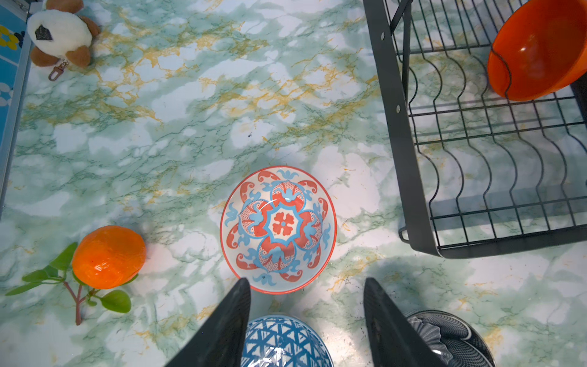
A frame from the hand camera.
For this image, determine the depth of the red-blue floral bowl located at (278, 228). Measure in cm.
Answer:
It's 26.3 cm away.
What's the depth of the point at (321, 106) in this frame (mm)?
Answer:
Roughly 304 mm.
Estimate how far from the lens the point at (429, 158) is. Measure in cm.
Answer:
Maybe 29.0 cm.
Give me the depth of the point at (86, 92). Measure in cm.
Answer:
Around 30.2 cm.
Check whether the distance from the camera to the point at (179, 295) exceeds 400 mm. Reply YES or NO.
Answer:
NO
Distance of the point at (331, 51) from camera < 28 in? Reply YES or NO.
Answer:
YES
